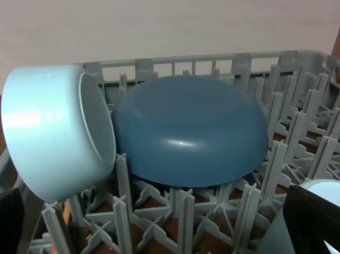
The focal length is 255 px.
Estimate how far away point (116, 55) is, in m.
0.58
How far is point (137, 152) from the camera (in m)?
0.25
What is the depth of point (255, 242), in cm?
24.2
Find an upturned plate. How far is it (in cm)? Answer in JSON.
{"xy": [189, 134], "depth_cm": 24.7}
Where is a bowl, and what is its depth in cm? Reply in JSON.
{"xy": [57, 134], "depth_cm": 16.5}
